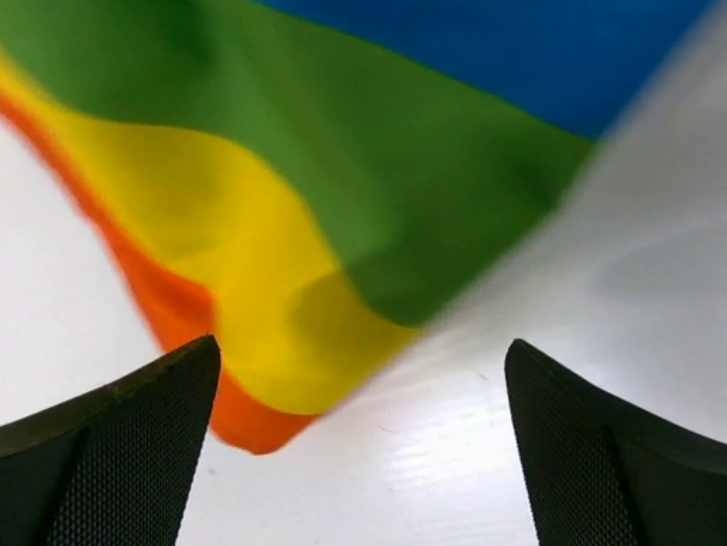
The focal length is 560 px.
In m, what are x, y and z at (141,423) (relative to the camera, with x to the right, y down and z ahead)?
(-0.042, 0.029, 0.106)

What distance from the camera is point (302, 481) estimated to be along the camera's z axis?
0.27 metres

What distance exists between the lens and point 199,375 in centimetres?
13.9

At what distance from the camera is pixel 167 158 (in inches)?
6.88

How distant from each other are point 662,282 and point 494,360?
6.7cm

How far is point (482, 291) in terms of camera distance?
0.21 metres

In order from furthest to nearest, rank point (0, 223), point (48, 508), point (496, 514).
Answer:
point (0, 223) > point (496, 514) > point (48, 508)

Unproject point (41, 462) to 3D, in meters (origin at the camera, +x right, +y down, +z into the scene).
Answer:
(-0.044, 0.026, 0.076)

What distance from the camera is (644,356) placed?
0.630ft

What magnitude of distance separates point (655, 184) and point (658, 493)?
5.39 inches

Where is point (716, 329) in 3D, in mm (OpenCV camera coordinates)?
(118, 19, 181)

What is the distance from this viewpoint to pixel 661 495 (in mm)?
67

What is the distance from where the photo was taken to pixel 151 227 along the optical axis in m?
0.19

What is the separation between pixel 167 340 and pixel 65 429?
162 mm

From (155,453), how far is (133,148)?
0.10m

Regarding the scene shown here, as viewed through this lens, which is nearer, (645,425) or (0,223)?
(645,425)

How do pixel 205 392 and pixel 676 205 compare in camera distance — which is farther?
pixel 676 205

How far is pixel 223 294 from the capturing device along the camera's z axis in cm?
20.0

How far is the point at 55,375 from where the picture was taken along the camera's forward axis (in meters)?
0.33

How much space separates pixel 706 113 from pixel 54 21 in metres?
0.19

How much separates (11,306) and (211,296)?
0.645ft

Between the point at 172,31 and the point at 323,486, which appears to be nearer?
the point at 172,31

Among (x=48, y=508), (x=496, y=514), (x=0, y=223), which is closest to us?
(x=48, y=508)
